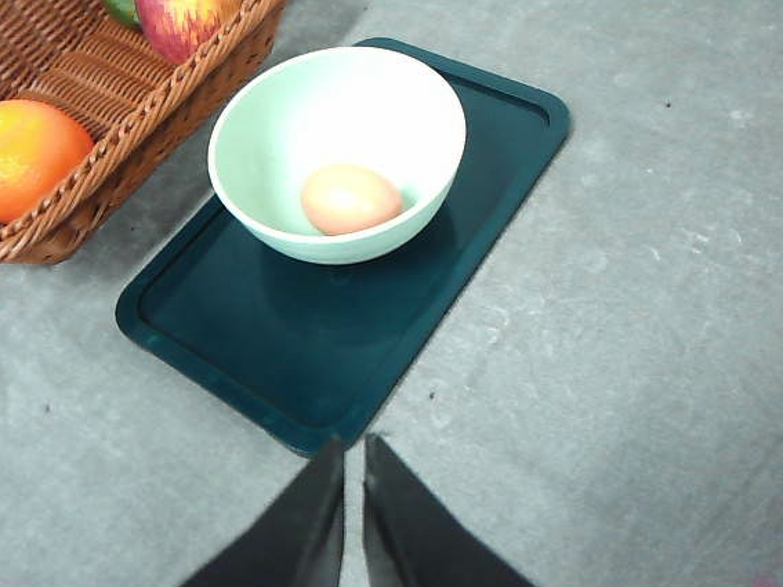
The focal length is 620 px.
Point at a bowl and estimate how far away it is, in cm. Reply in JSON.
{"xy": [373, 108], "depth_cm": 36.4}
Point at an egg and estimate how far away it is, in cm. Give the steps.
Pixel: (345, 198)
Opposite edges: (303, 208), (392, 185)
Span in the image = √((392 - 303)² + (208 - 185)²) = 92 px
True span ≈ 5.0 cm
Depth = focal length · true span / span in the image = 620 · 5.0 / 92 = 33.7 cm
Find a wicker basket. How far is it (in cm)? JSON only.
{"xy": [39, 37], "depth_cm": 44.5}
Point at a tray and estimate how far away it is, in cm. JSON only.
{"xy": [303, 343], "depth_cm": 33.4}
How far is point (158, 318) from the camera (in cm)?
35.4
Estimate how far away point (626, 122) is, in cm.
38.3
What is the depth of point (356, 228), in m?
0.32
